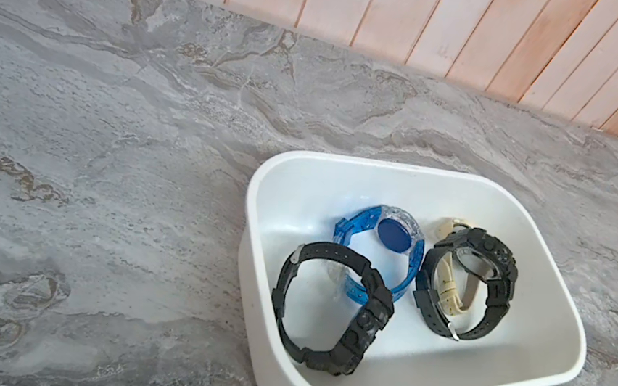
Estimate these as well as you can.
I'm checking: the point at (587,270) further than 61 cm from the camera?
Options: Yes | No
No
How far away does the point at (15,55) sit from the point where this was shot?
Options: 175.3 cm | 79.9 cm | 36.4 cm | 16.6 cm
36.4 cm
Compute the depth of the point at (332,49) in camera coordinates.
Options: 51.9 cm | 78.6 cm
51.9 cm
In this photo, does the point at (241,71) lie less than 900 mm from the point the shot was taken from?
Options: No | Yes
Yes
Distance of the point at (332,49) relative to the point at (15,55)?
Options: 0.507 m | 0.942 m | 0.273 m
0.273 m
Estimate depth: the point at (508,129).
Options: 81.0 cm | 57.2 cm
57.2 cm
